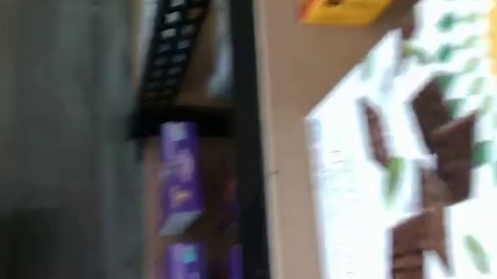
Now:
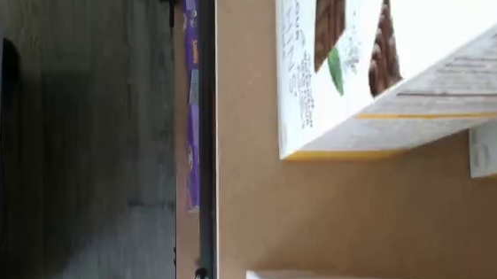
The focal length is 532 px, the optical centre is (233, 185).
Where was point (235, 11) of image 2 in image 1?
[287, 229]
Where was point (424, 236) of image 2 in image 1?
out of view
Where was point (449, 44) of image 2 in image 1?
out of view
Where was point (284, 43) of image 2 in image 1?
[338, 263]
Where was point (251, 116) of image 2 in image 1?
out of view
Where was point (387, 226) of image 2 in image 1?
out of view
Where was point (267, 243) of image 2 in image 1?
out of view
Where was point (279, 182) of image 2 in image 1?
out of view
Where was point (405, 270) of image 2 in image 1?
out of view
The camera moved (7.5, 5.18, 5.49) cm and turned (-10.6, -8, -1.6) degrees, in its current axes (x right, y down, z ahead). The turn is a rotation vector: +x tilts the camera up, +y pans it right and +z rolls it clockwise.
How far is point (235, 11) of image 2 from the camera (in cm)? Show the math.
In image 1: (287, 229)
Lens distortion: small
Without the rotation = (287, 229) rotated by (10.6, 8, 1.6) degrees = (364, 133)
Shift in x = 364 - 235 = 129 px
Pixels from centre = 364 - 233 = 131 px
Depth = (focal length * move right - pixels from centre * move ahead) / shift = (532 * 7.5 - 131 * 5.49) / 129 = (3990 - 719.19) / 129 = 3270.81 / 129 = 25.4 cm
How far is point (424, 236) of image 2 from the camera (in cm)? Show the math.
In image 1: out of view, so can't triangulate
Estimated depth: about 25.2 cm
